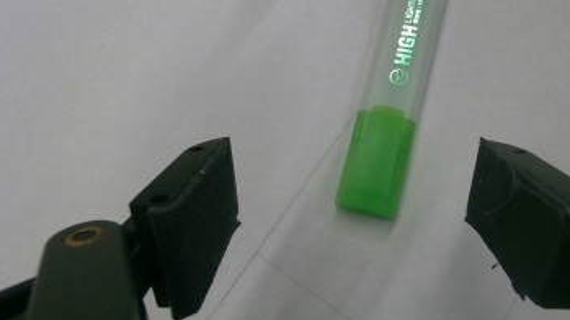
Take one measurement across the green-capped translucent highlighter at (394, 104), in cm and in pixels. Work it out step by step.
Actual size ~ 2.5 cm
Edges: (363, 97), (418, 110)
Size in the image = sqrt((418 - 363)**2 + (110 - 97)**2) = 57 px
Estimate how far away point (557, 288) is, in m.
0.079
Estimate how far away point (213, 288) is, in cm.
14.0
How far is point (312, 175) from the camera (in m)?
0.150
